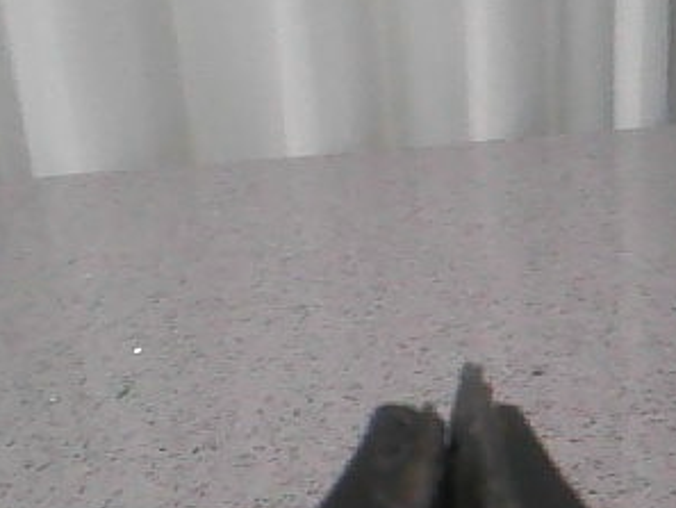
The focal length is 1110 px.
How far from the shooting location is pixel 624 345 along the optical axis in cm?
50.2

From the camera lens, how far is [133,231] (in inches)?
27.39

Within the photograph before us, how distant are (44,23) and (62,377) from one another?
1.050 ft

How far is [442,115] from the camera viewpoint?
32.08 inches

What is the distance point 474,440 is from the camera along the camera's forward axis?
11.0 centimetres

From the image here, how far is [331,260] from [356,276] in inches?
1.10

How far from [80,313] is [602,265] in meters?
0.273

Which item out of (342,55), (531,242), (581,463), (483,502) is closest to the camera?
(483,502)

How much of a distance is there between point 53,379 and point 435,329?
0.177 meters

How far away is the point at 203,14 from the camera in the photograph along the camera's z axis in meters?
0.786

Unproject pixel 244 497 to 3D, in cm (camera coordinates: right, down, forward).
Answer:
(-3.4, 9.1, 42.5)

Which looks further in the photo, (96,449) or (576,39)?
(576,39)

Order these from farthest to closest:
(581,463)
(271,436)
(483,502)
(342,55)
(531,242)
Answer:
(342,55) → (531,242) → (271,436) → (581,463) → (483,502)

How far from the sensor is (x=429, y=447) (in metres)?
0.108

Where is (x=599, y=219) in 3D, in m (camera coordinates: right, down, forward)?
(0.153, -0.020, 0.642)

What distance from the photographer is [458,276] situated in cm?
58.8

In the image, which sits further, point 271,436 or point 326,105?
point 326,105

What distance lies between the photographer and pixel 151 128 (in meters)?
0.815

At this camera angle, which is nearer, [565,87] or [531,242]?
[531,242]

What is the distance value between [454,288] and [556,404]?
0.128 metres

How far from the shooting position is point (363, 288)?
1.928 feet

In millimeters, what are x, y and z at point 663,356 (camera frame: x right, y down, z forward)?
(145, 46, 487)

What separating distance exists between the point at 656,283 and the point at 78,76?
0.427 m
